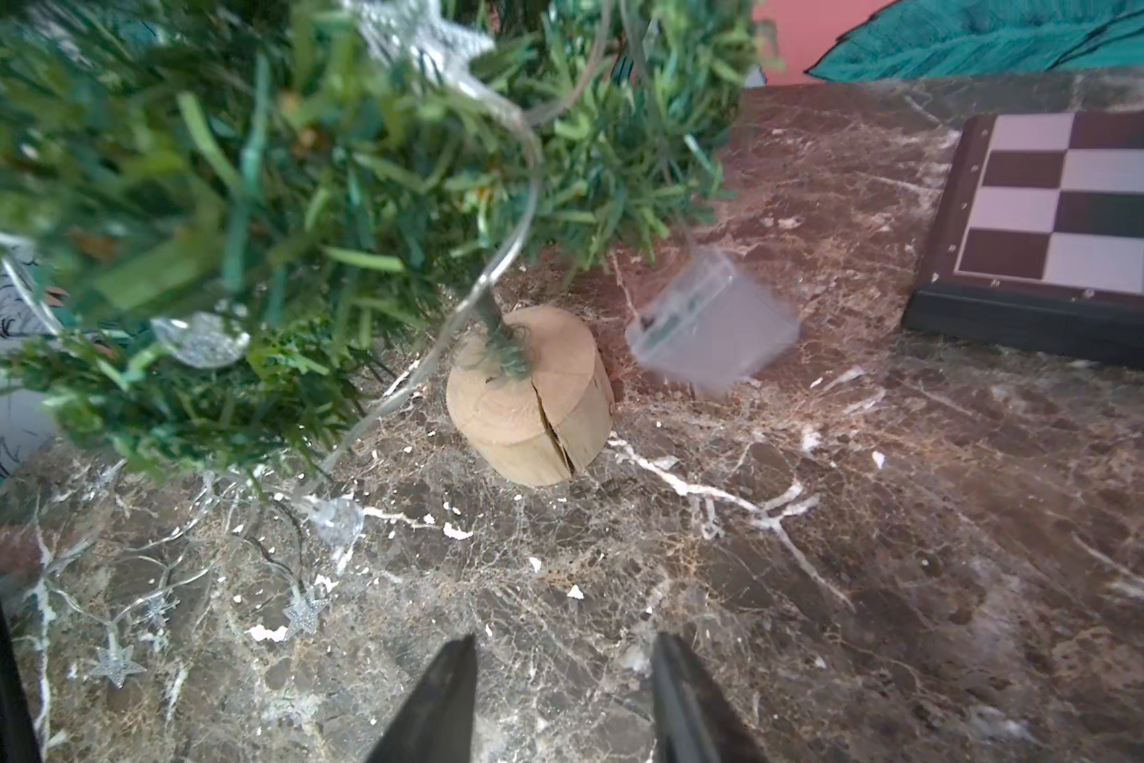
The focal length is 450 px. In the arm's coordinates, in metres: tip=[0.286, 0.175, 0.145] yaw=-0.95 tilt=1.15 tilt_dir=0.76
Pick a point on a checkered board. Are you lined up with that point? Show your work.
Checkered board: pixel (1060, 263)
Where the gripper would land if it went straight down: (645, 725)
Error right in the picture ≈ 0.221 m
Error up in the picture ≈ 0.165 m
Picture right, in the arm's axes = (cos(yaw), sin(yaw)) = (cos(-0.95), sin(-0.95)) = (0.582, -0.813)
Picture up, in the arm's axes = (-sin(yaw), cos(yaw)) = (0.813, 0.582)
Move = error right × picture right + error up × picture up = 0.221 × (0.582, -0.813) + 0.165 × (0.813, 0.582) = (0.263, -0.084) m
Target = tip + move = (0.286, 0.175) + (0.263, -0.084) = (0.549, 0.091) m
Distance to move = √(0.263² + (-0.084)²) = 0.276 m
Lined up (within 0.02 m)? 0.276 ≥ 0.02, so no
